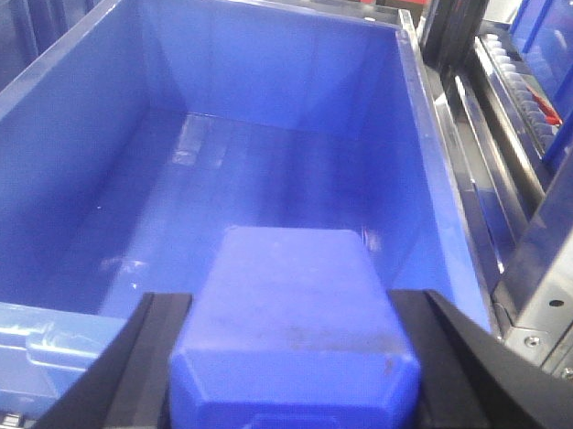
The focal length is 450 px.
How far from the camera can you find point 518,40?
0.992 metres

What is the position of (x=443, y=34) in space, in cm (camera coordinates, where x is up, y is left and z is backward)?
(36.0, -31.3, -89.9)

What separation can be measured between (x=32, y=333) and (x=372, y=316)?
0.211m

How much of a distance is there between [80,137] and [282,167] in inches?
9.81

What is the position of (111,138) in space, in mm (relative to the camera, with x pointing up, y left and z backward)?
(89, 204, -532)

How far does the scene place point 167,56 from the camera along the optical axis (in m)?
0.606

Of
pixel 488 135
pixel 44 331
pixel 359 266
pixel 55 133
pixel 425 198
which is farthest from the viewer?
pixel 488 135

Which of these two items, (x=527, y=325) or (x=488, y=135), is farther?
(x=488, y=135)

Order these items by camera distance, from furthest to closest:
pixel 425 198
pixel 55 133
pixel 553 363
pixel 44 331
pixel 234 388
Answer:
pixel 553 363, pixel 55 133, pixel 425 198, pixel 44 331, pixel 234 388

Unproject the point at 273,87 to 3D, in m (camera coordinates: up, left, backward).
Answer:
(0.178, 0.018, -0.629)

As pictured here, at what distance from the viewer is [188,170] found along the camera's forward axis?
57.3 cm

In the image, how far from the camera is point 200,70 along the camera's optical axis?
618 millimetres

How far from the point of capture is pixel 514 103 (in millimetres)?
818

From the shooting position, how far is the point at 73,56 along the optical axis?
0.423m

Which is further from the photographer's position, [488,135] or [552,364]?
[488,135]

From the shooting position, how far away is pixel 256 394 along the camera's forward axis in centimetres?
6.5

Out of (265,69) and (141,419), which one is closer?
(141,419)

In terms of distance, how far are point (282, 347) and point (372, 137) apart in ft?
1.766

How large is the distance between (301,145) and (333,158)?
1.96 inches

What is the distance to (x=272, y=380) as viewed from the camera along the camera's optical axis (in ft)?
0.218

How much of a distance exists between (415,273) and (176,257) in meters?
0.245

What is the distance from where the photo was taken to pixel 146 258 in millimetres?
465

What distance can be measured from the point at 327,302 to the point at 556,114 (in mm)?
881
